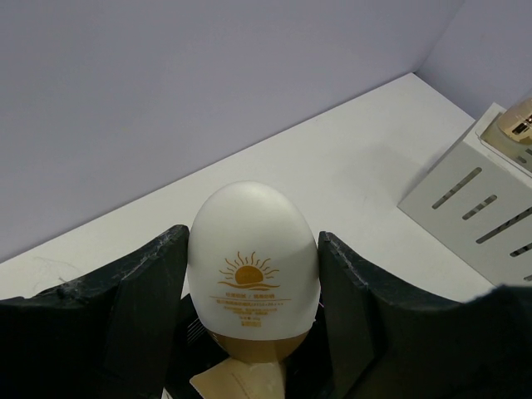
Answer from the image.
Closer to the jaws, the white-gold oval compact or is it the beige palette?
white-gold oval compact
